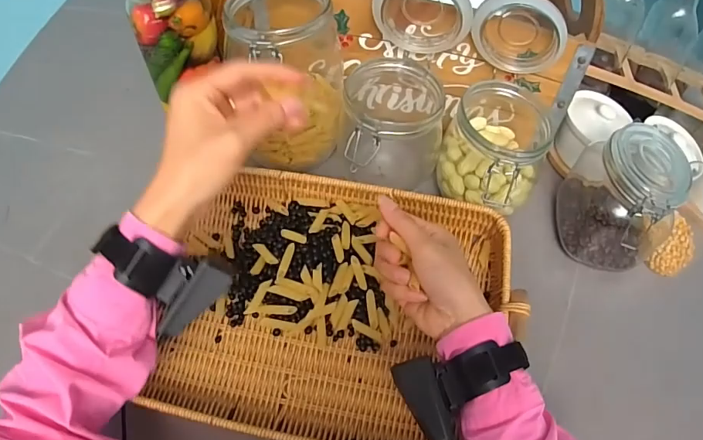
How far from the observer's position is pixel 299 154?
49.9 centimetres

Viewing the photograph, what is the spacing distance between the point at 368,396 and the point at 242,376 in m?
0.117

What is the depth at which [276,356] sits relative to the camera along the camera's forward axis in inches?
16.35

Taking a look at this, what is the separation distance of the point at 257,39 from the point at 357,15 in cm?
13.6

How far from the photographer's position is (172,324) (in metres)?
0.324

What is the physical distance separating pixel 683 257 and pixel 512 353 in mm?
319

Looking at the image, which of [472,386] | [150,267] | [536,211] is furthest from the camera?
[536,211]

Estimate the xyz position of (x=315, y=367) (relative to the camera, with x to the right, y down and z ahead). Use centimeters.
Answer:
(-3.2, 13.2, 41.1)

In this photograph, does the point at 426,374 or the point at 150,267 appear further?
the point at 426,374

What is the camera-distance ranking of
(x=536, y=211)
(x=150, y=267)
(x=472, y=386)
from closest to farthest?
(x=150, y=267)
(x=472, y=386)
(x=536, y=211)

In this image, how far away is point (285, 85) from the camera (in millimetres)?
315

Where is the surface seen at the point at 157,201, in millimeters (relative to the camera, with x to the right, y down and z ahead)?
(-125, -14, 289)

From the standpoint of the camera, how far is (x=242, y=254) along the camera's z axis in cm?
45.5

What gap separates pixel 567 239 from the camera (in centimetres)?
47.8

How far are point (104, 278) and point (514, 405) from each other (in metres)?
0.297

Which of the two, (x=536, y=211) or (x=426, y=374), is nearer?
(x=426, y=374)

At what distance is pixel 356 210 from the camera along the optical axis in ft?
1.535

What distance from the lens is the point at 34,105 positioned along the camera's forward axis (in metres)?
0.599

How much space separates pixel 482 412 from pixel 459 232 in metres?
0.210

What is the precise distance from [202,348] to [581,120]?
1.554ft

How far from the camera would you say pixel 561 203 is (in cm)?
49.7

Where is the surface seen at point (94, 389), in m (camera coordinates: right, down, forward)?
(-0.179, 0.115, 0.280)
